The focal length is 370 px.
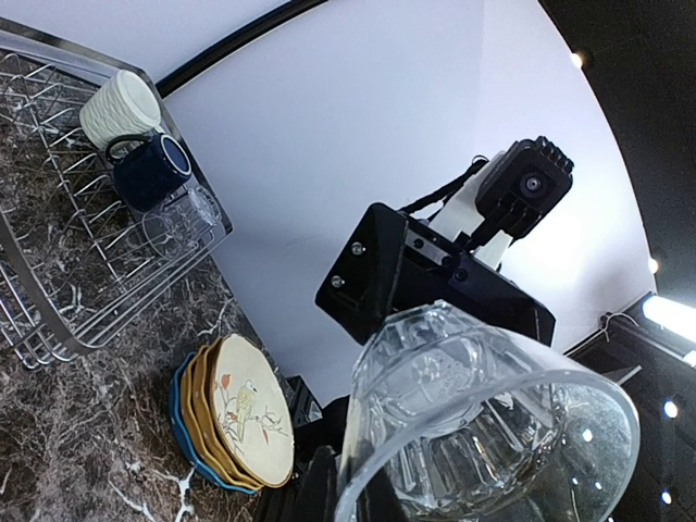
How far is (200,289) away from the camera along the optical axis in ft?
1.969

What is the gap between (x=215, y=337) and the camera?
0.571 metres

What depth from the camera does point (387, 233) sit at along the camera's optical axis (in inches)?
6.91

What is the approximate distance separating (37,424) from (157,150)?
0.359m

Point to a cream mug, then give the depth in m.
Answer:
(120, 106), 0.396 m

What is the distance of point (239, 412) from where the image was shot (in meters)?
0.418

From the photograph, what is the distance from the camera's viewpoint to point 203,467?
0.344 m

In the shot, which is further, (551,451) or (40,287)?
(40,287)

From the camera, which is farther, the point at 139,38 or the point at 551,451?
the point at 139,38

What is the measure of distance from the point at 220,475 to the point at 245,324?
0.372 metres

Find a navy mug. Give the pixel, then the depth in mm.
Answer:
[153,172], 443 mm

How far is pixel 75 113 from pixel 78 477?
19.53 inches

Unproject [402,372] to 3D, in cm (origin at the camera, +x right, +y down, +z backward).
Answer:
(1.6, 2.8, -9.1)

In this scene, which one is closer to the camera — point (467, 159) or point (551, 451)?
point (551, 451)

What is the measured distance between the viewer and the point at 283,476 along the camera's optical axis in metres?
0.415

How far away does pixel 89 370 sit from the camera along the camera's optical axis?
296 mm

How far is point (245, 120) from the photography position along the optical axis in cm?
75.2

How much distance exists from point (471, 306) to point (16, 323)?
1.168 feet

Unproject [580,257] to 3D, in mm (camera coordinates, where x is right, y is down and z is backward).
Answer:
(566, -12, -753)
